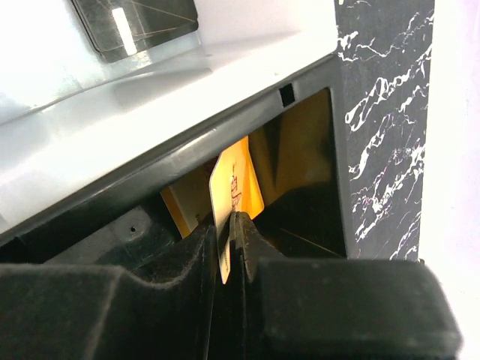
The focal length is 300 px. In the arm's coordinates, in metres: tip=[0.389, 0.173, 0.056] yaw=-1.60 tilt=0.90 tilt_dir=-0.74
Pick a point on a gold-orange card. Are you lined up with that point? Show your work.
Gold-orange card: at (234, 178)
Going straight down, the gripper lands at: (183, 198)
Gap right in the picture ≈ 0.004 m
Gap up in the picture ≈ 0.019 m
Picture right, in the arm's axes = (cos(yaw), sin(yaw)) = (cos(-1.60), sin(-1.60)) = (-0.029, -1.000)
Picture up, in the arm's axes = (-sin(yaw), cos(yaw)) = (1.000, -0.029)
Move = gap right × picture right + gap up × picture up = 0.004 × (-0.029, -1.000) + 0.019 × (1.000, -0.029) = (0.019, -0.005) m
Target = tip + move = (0.389, 0.173) + (0.019, -0.005) = (0.408, 0.168) m
Length of the move = √(0.019² + (-0.005)²) = 0.01965 m
Lined up (within 0.02 m)? 0.01965 < 0.02, so yes
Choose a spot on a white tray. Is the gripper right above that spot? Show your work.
White tray: at (112, 112)
Going straight down, the gripper lands at: (183, 198)
Gap right in the picture ≈ -0.061 m
Gap up in the picture ≈ 0.051 m
Picture right, in the arm's axes = (cos(yaw), sin(yaw)) = (cos(-1.60), sin(-1.60)) = (-0.029, -1.000)
Picture up, in the arm's axes = (-sin(yaw), cos(yaw)) = (1.000, -0.029)
Move = gap right × picture right + gap up × picture up = -0.061 × (-0.029, -1.000) + 0.051 × (1.000, -0.029) = (0.053, 0.060) m
Target = tip + move = (0.389, 0.173) + (0.053, 0.060) = (0.442, 0.233) m
Length of the move = √(0.053² + 0.060²) = 0.080 m
Lined up (within 0.02 m)? 0.080 ≥ 0.02, so no
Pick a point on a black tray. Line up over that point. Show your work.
Black tray: at (300, 217)
Going straight down, the gripper lands at: (183, 198)
Gap right in the picture ≈ 0.053 m
Gap up in the picture ≈ -0.012 m
Picture right, in the arm's axes = (cos(yaw), sin(yaw)) = (cos(-1.60), sin(-1.60)) = (-0.029, -1.000)
Picture up, in the arm's axes = (-sin(yaw), cos(yaw)) = (1.000, -0.029)
Move = gap right × picture right + gap up × picture up = 0.053 × (-0.029, -1.000) + (-0.012) × (1.000, -0.029) = (-0.014, -0.053) m
Target = tip + move = (0.389, 0.173) + (-0.014, -0.053) = (0.375, 0.120) m
Length of the move = √((-0.014)² + (-0.053)²) = 0.055 m
Lined up before moving (within 0.02 m)? 0.055 ≥ 0.02, so no
